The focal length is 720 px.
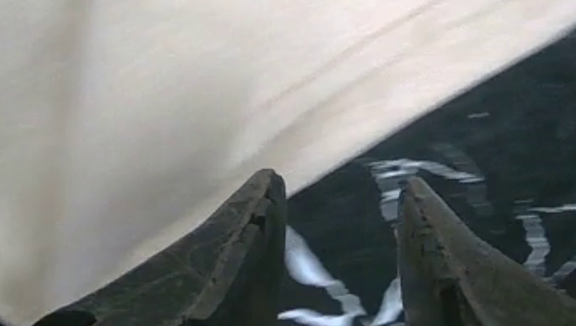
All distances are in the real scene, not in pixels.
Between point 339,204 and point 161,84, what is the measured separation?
0.08 metres

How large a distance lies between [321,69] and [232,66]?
28mm

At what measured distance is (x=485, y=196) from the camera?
27.4 cm

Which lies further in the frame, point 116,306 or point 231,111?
point 231,111

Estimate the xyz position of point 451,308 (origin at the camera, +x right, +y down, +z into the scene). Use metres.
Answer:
(0.018, 0.016, 0.080)

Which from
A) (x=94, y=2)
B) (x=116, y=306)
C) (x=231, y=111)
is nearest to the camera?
(x=116, y=306)

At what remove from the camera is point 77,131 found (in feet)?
0.72

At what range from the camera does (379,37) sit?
23.0 centimetres

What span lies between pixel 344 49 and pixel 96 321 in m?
0.17

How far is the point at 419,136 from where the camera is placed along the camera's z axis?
0.26 meters

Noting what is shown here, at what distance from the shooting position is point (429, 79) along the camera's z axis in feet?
0.79

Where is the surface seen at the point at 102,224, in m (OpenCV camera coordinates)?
(-0.058, 0.019, 0.236)

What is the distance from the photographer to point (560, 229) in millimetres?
292

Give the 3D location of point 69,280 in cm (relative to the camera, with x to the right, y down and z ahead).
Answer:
(-6.9, 3.7, 24.2)

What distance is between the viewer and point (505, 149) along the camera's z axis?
0.27m

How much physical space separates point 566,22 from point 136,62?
14.9 cm

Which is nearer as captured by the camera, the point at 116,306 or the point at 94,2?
the point at 116,306

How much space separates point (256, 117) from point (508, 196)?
0.360ft

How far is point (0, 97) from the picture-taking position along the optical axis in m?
0.21

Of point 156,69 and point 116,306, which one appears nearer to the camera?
point 116,306

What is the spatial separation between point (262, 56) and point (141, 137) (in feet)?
0.15

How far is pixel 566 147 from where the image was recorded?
27.5cm

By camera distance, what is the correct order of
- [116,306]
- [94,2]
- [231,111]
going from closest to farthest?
[116,306], [94,2], [231,111]
